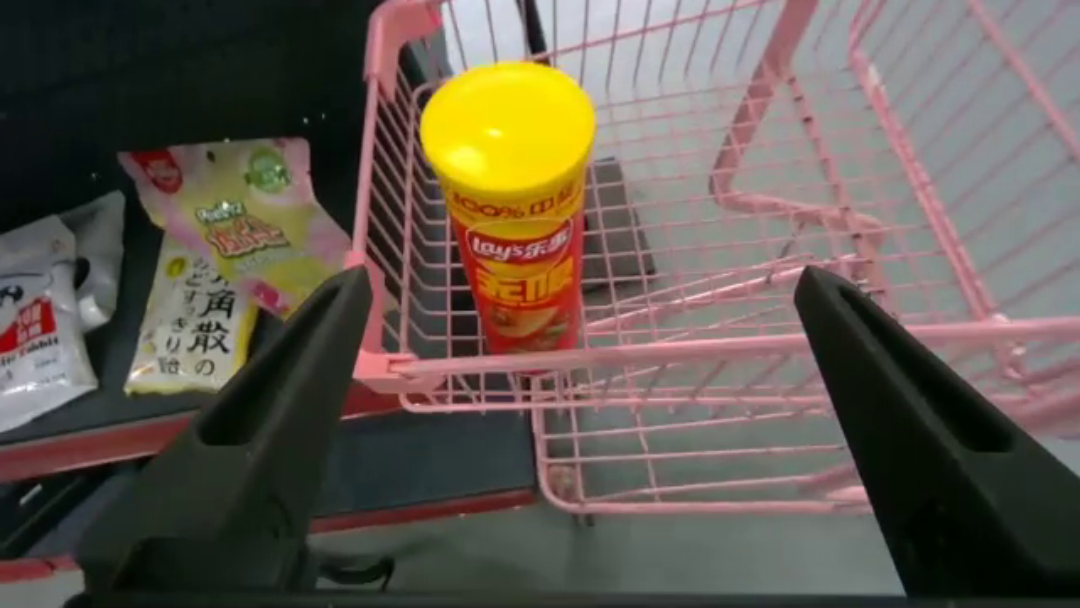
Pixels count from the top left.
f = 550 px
Q: What's the minimum gripper opening that fits around the yellow lid?
a: 0.142 m
b: 0.072 m
A: b
